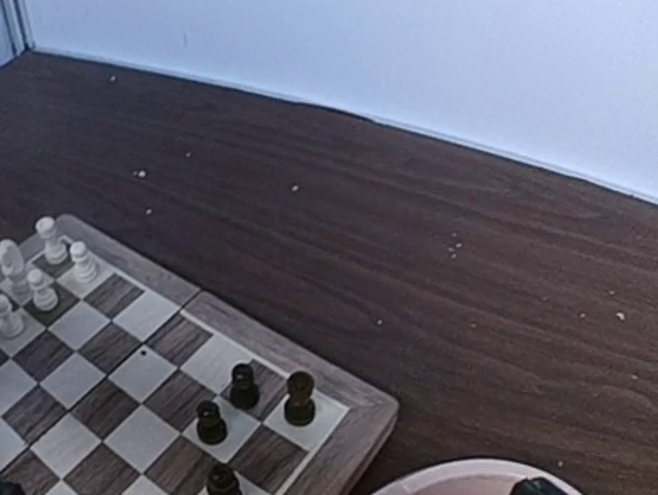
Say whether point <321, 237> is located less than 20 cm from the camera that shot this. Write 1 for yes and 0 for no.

0

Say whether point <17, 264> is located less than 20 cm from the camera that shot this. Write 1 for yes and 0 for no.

0

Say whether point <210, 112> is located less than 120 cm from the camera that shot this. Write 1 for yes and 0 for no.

1

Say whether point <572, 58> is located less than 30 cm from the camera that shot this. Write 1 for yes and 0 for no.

0

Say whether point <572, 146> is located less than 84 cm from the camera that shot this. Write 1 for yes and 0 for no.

1

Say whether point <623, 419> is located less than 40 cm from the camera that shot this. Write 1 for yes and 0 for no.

1

